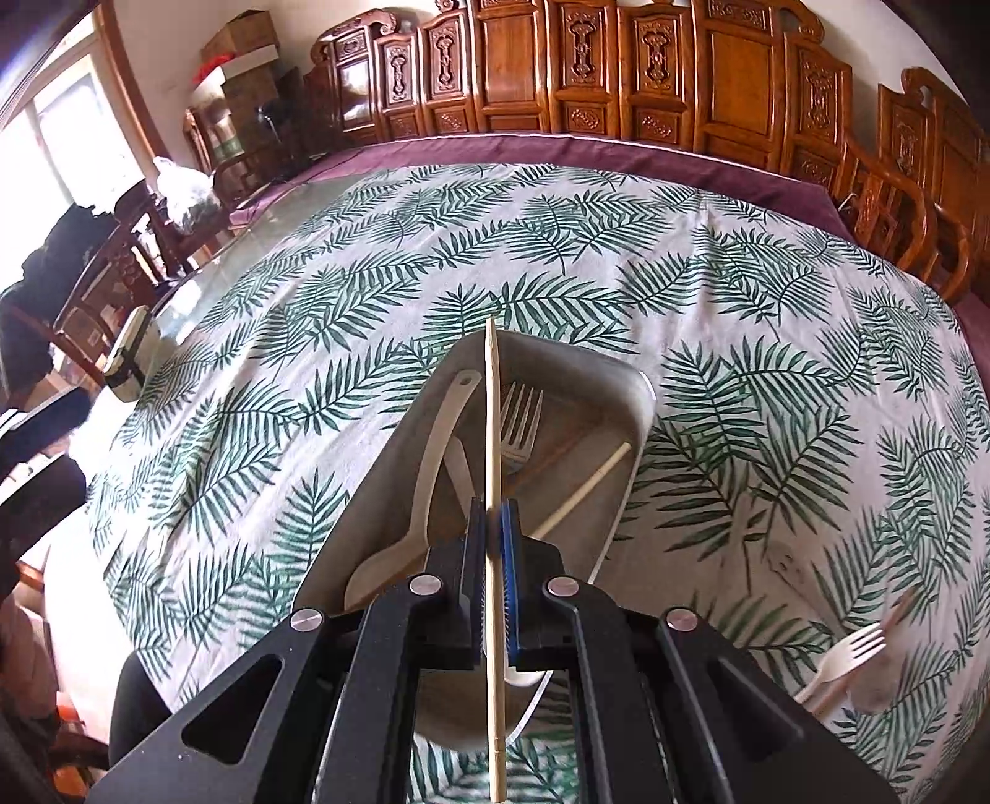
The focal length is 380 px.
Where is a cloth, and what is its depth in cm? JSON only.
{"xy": [297, 406], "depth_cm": 29.7}
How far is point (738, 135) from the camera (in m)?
0.666
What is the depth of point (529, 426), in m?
0.241
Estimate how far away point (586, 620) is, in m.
0.069
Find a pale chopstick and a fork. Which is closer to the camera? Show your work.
Pale chopstick: pixel (603, 470), depth ≈ 21.9 cm
Fork: pixel (520, 417), depth ≈ 24.3 cm
Depths: 21.9 < 24.3
Answer: pale chopstick
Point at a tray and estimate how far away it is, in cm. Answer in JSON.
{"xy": [599, 403], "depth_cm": 23.1}
